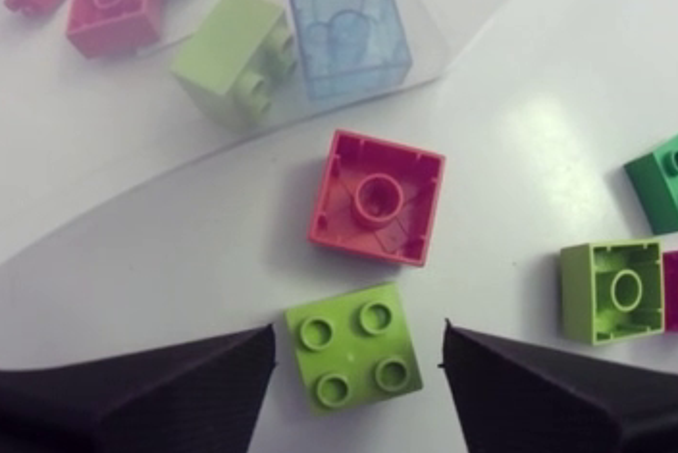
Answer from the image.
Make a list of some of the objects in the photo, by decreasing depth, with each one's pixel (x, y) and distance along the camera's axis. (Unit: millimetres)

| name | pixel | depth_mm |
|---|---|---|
| red toy block | [376, 199] | 124 |
| lime green toy block | [611, 292] | 118 |
| lime green toy block | [353, 349] | 115 |

